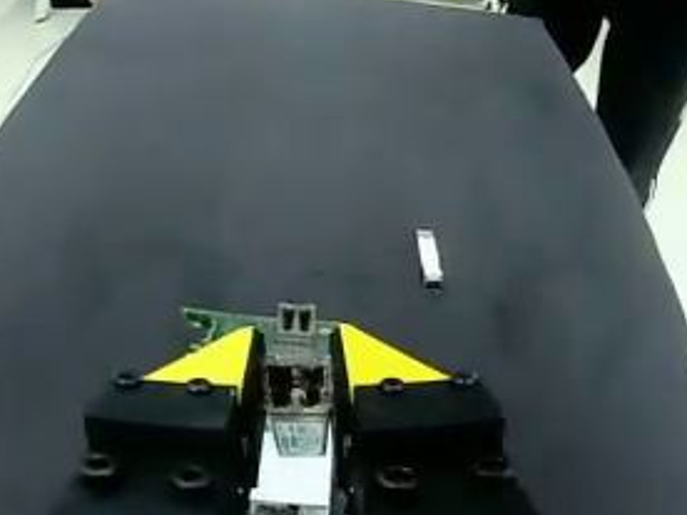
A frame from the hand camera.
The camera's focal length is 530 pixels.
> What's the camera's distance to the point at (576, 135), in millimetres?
533 millimetres
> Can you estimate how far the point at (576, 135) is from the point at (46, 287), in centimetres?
54.1 centimetres
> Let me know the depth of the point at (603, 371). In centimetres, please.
36.4 centimetres
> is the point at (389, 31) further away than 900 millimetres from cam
no
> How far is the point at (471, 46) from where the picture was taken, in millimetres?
633 millimetres
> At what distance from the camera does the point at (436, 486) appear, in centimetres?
7.5 centimetres
